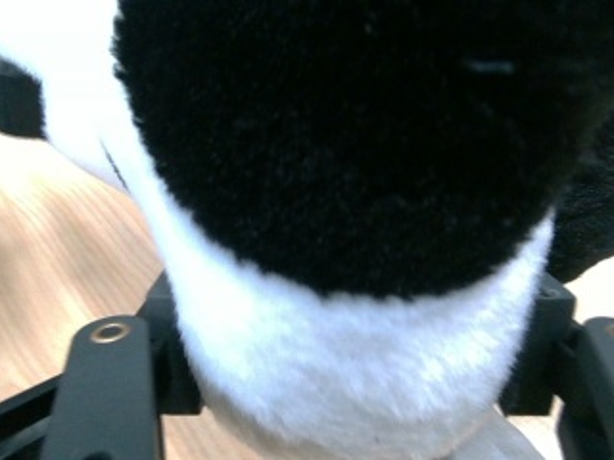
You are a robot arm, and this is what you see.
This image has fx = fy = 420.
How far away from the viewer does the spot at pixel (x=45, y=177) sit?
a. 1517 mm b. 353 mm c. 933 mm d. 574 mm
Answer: b.
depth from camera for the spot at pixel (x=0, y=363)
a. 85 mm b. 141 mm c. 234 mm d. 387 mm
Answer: c.
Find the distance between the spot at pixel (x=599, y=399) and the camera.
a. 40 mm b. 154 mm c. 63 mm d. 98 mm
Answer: c.
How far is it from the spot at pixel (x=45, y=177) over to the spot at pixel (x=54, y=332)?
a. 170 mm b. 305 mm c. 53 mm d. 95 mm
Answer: a.
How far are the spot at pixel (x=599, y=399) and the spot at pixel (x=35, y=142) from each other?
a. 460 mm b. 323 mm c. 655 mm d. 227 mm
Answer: a.
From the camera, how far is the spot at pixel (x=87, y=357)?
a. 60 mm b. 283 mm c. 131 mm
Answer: a.
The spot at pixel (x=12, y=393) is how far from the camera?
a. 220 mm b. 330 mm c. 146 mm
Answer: a.
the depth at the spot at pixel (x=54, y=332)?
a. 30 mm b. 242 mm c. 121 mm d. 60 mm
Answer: b.
